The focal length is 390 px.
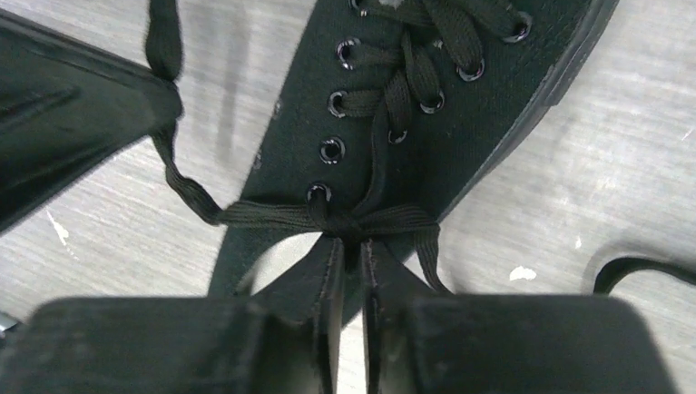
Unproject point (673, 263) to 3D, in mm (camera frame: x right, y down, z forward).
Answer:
(133, 27, 155)

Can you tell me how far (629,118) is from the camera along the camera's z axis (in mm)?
143

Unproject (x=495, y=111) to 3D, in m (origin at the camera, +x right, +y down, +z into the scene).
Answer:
(0.047, -0.027, 0.122)

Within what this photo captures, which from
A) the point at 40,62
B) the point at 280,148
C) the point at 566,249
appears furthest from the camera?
the point at 566,249

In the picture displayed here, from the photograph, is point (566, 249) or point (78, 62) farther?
point (566, 249)

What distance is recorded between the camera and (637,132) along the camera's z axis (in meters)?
0.144

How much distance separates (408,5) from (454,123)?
0.127 ft

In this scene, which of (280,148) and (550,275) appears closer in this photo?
(280,148)

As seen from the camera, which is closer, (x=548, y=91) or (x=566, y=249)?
(x=548, y=91)

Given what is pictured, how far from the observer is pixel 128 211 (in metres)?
0.237

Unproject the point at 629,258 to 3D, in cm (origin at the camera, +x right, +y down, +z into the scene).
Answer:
(11.7, 2.6, 15.9)

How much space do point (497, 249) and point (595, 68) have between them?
8.3 centimetres

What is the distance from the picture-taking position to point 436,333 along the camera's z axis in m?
0.033

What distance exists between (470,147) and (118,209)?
0.692 feet

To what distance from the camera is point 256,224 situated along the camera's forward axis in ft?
0.468

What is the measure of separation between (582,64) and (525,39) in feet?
0.107

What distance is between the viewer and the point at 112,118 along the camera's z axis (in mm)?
127

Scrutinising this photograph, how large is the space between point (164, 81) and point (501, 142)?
11.7 centimetres

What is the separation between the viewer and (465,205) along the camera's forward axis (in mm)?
174

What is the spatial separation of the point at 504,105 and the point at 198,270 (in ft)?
0.632

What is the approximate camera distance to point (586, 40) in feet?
0.387

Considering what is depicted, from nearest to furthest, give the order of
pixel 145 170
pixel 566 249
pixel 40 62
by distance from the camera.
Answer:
pixel 40 62 → pixel 566 249 → pixel 145 170

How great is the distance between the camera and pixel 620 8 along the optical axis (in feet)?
0.436
